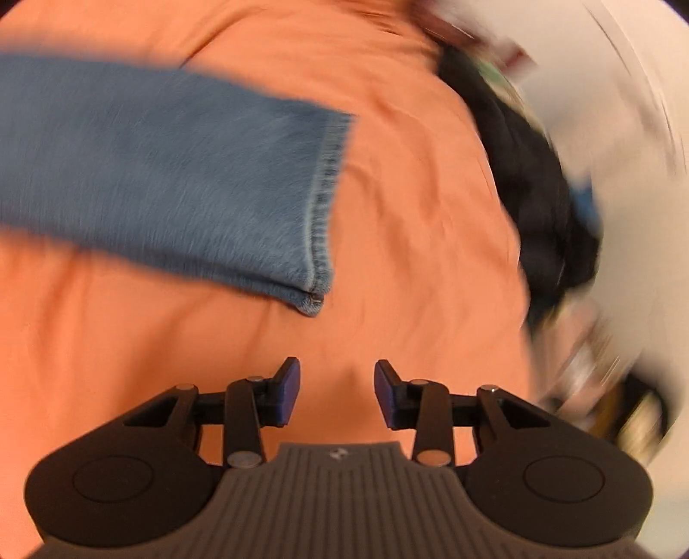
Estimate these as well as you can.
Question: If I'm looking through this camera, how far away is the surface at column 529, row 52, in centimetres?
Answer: 76.8

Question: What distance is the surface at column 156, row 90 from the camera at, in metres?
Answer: 0.186

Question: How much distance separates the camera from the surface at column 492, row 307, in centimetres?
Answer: 29.9

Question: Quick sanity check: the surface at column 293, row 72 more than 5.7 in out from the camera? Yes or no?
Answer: Yes

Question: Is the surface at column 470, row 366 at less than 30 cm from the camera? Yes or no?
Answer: Yes

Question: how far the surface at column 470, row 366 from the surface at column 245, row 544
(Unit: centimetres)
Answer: 25.9

